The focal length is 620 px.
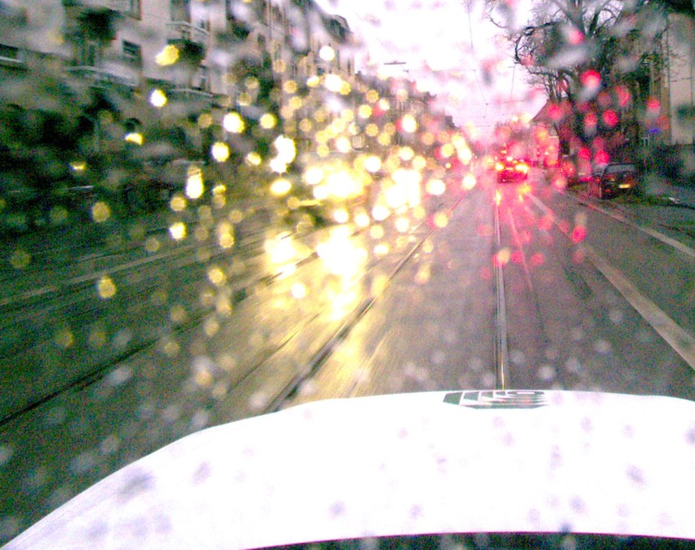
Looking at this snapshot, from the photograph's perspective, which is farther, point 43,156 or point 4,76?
point 4,76

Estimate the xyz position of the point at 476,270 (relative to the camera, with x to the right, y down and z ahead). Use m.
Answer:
(1.79, -0.03, 8.39)

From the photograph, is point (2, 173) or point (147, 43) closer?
point (2, 173)

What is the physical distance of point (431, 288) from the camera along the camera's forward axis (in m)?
7.49

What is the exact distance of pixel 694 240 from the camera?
1028cm

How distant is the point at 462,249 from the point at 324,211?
7718 mm

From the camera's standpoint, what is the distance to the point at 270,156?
33737 millimetres

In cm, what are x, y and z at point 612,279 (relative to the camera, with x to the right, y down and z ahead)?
(336, 11, 748)

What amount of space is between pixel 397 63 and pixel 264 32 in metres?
10.2

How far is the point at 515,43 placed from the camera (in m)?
32.0

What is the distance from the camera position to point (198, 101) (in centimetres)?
3645

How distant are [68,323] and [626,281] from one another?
6123 millimetres

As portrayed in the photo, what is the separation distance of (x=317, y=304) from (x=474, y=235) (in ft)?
19.8

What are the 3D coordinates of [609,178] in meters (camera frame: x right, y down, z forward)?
(9.91, -3.43, 21.83)

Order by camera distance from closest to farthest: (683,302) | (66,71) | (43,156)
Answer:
(683,302) < (43,156) < (66,71)

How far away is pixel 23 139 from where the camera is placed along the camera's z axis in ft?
60.6

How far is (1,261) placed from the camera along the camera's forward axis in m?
12.3

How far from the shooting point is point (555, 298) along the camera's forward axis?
6662 mm

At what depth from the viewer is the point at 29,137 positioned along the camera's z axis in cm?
1851

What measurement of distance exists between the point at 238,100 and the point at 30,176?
28487mm

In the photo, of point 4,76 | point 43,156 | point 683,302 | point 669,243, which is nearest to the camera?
point 683,302

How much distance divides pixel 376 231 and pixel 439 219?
261cm

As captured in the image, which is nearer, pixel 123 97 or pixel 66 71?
pixel 66 71
